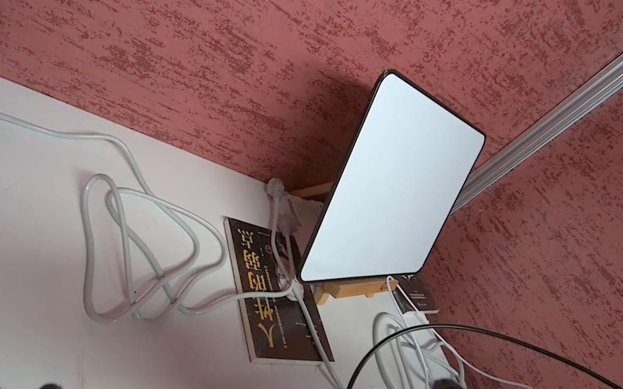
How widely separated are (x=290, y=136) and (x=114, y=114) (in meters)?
0.30

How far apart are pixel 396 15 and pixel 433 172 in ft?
0.84

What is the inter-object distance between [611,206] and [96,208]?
2.819ft

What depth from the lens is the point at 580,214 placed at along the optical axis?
31.33 inches

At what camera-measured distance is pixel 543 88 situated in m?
0.79

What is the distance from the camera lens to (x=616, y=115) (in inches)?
31.43

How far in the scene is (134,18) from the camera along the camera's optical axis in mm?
448

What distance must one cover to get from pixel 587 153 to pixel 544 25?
26.9cm

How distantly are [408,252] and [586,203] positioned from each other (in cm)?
33.2

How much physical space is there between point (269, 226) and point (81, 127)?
33.7 centimetres

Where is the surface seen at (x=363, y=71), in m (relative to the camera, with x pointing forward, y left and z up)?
(0.625, -0.079, 0.186)

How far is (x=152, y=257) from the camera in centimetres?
44.0

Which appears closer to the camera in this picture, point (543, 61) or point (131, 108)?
point (131, 108)

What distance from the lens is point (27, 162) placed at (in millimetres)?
394

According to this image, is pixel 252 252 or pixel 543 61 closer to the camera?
pixel 252 252

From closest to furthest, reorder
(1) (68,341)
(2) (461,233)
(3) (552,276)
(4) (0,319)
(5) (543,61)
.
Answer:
(4) (0,319) → (1) (68,341) → (5) (543,61) → (3) (552,276) → (2) (461,233)

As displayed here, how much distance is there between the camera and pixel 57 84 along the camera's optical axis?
470mm

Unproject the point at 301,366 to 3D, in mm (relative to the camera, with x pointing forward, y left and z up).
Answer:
(518, 18, -219)

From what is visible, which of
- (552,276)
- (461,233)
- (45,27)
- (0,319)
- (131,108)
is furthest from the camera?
(461,233)

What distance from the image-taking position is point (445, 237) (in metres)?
0.96

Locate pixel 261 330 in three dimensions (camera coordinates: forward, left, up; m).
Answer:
(0.486, 0.069, -0.166)

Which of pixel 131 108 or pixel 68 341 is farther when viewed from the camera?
pixel 131 108

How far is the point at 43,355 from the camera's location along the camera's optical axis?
0.30 m
